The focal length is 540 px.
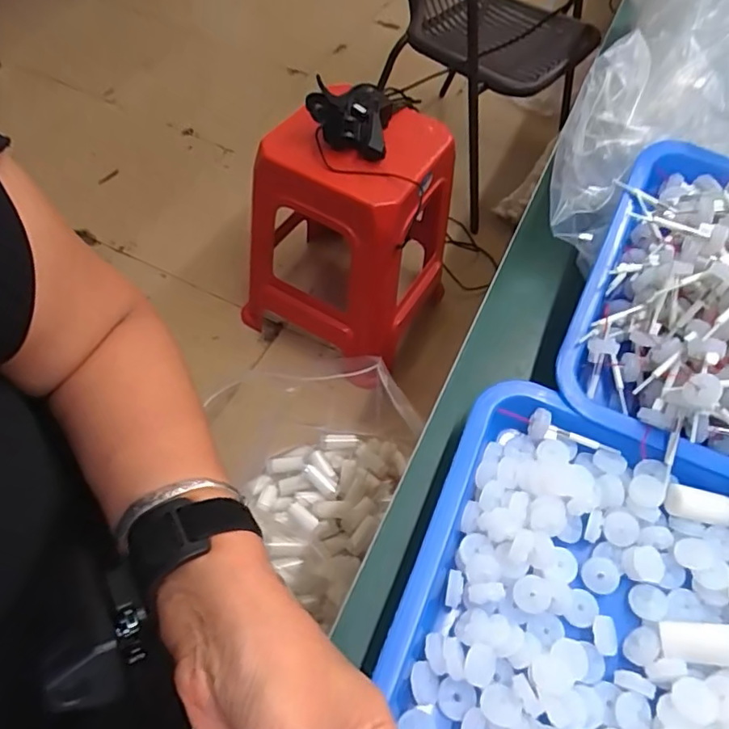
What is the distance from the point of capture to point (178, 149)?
169.8cm

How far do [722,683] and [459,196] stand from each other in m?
1.411

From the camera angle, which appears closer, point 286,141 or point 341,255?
point 286,141

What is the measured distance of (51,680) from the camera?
0.700ft

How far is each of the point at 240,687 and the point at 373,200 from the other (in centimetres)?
81.3

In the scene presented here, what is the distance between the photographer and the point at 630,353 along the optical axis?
385mm

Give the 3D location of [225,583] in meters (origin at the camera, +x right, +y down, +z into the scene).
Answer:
(-0.059, 0.093, 0.229)

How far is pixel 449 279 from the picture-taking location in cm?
142.1

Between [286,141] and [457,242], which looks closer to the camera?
[286,141]

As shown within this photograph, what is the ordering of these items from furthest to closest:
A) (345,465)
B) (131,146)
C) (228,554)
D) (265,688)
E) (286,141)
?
(131,146)
(286,141)
(345,465)
(228,554)
(265,688)

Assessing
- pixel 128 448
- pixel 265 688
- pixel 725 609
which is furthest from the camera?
pixel 725 609

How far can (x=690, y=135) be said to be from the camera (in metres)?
0.443

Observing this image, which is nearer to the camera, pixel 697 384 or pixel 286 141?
pixel 697 384

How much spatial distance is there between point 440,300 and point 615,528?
109.3cm

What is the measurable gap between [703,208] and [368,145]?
66.3cm

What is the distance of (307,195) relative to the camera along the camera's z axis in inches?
37.56

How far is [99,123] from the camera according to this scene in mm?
1750

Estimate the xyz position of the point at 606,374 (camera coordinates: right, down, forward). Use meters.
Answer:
(0.180, 0.008, 0.399)

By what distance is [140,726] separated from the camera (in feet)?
1.068

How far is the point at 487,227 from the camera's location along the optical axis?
1579 mm

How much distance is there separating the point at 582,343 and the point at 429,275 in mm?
921

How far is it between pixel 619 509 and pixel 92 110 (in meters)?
1.980

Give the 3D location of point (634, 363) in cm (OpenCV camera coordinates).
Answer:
(19.2, -0.1, 38.3)
